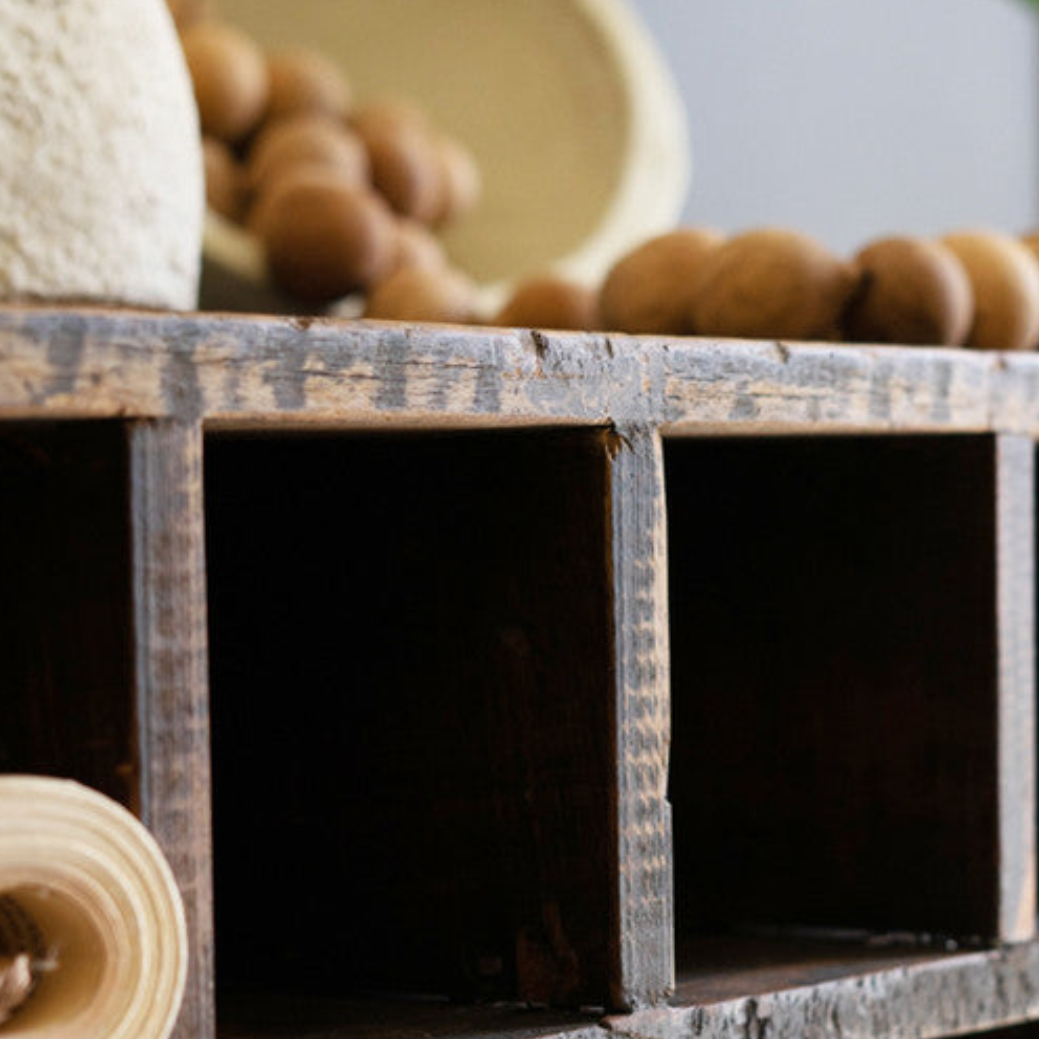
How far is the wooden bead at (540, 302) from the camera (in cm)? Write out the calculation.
Edges: (500, 310), (596, 314)
Real size ≈ 3.2 cm
Size in pixels = √((596 − 500)² + (314 − 310)²) = 96 px
Focal length ≈ 2590 px
Distance from the camera = focal length × real size ÷ size in pixels = 2590 × 3.2 ÷ 96 = 86.3 cm
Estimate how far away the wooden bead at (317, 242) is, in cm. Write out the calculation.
Edges: (255, 230), (396, 231)
Real size ≈ 5.3 cm
Size in pixels = √((396 − 255)² + (231 − 230)²) = 141 px
Distance from the camera = focal length × real size ÷ size in pixels = 2590 × 5.3 ÷ 141 = 97.4 cm
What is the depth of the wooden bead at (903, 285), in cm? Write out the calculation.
Edges: (851, 296), (973, 296)
Real size ≈ 3.7 cm
Size in pixels = 973 − 851 = 122 px
Distance from the camera = focal length × real size ÷ size in pixels = 2590 × 3.7 ÷ 122 = 78.5 cm
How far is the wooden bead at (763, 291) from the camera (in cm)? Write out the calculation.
Edges: (700, 285), (853, 285)
Real size ≈ 4.6 cm
Size in pixels = 853 − 700 = 153 px
Distance from the camera = focal length × real size ÷ size in pixels = 2590 × 4.6 ÷ 153 = 77.9 cm
